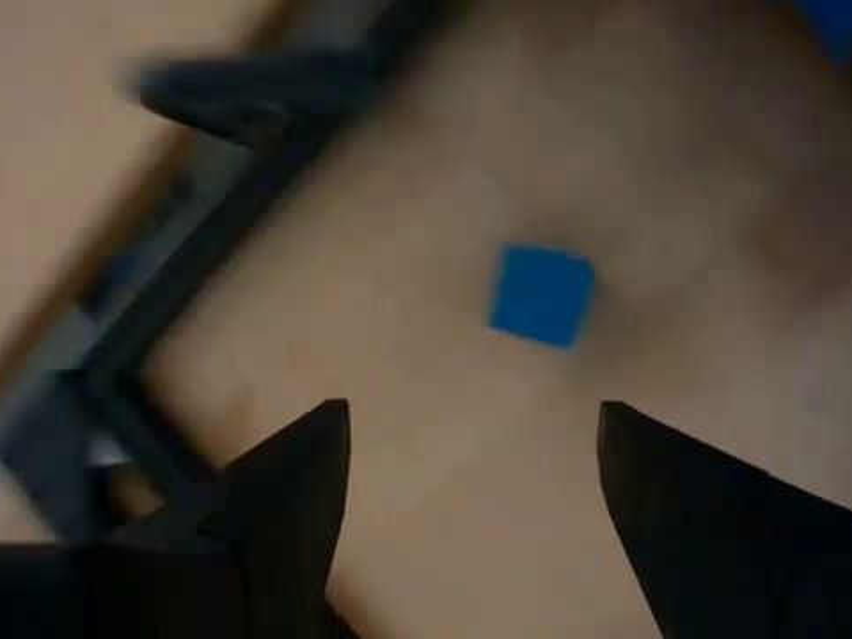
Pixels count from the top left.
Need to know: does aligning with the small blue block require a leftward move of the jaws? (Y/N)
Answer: N.
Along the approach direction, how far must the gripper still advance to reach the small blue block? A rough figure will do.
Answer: 4 inches.
